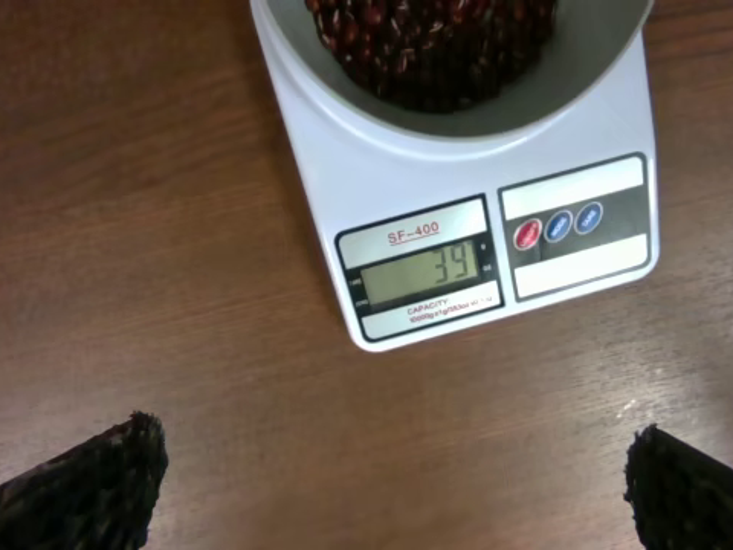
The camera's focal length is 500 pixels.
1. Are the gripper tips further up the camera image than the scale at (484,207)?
no
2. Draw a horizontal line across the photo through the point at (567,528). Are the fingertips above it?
yes
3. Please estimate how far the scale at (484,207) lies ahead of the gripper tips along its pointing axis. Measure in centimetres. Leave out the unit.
13.8
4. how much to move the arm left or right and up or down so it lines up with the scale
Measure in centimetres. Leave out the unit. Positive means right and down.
[+3.5, -0.3]
